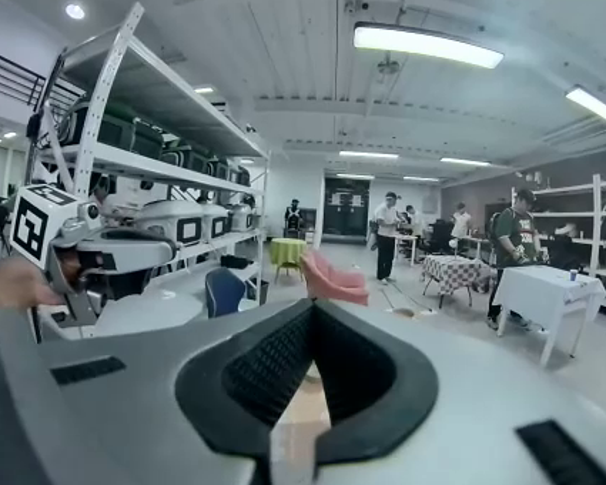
Where along the depth axis is the surface at (x=133, y=114), counting from the camera?
A) 72 cm
B) 141 cm
-> A
Compared with the surface at (x=281, y=201), is the surface at (x=178, y=223) farther from the camera?
A) Yes
B) No
-> B
Check whether the distance from the camera to the surface at (x=251, y=90) exceeds 600 cm.
A) Yes
B) No
-> B
For the surface at (x=254, y=283) and the surface at (x=335, y=137), which is farther from the camera?
A) the surface at (x=254, y=283)
B) the surface at (x=335, y=137)
-> B
